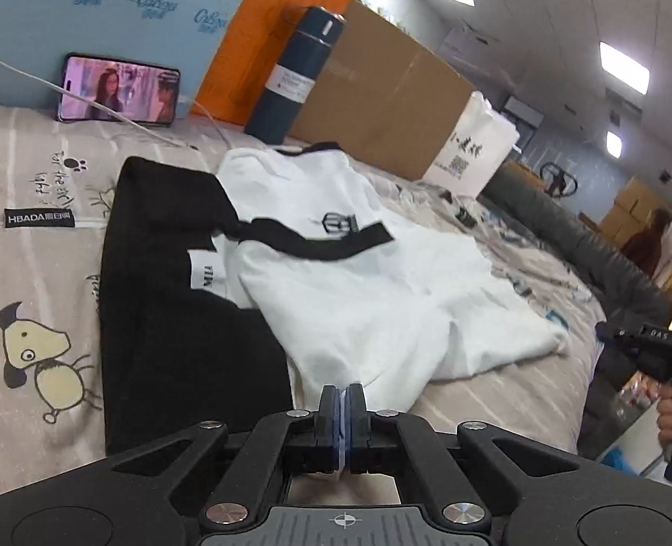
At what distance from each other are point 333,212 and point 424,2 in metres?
6.192

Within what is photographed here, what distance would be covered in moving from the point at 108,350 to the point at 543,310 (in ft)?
1.808

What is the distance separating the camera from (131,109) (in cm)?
38.8

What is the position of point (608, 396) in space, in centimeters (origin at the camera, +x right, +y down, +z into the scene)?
(112.1, 49.3, 133.4)

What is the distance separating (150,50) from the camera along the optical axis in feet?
1.243

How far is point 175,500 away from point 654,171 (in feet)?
21.300

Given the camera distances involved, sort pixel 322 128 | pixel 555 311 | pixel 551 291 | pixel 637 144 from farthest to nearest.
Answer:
1. pixel 637 144
2. pixel 322 128
3. pixel 551 291
4. pixel 555 311

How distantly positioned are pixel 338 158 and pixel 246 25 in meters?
0.265

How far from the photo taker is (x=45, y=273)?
0.520 feet

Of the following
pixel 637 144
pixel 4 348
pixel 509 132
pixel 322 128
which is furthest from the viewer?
pixel 637 144

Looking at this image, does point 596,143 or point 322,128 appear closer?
point 322,128

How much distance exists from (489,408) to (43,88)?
485mm

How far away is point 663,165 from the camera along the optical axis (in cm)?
418.3

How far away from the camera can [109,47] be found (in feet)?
1.098

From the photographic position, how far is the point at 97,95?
13.53 inches

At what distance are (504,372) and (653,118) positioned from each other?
5107 mm

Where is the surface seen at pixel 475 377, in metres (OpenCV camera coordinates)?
(0.099, 0.074, 0.270)

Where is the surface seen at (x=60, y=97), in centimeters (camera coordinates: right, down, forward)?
(-27.6, -18.0, 30.8)

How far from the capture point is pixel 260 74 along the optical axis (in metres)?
0.576

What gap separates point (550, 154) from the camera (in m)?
5.377

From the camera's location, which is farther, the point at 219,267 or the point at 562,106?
the point at 562,106

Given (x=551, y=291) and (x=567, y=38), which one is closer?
(x=551, y=291)

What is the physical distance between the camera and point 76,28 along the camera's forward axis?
285 mm
